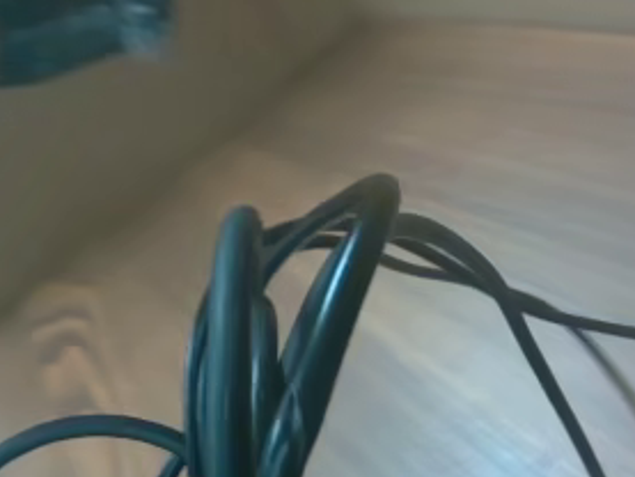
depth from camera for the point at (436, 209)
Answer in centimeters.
I'd say 67.7 cm.
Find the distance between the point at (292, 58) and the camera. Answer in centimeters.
Maybe 108.2 cm.
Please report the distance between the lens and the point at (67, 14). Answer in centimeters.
That's 21.5 cm.
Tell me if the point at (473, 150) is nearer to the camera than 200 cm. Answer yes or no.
Yes.
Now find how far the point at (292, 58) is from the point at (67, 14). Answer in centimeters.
About 89.0 cm.
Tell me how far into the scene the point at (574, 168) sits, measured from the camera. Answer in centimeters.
It's 62.7 cm away.
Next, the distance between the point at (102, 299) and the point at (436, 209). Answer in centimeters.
They're about 42.9 cm apart.
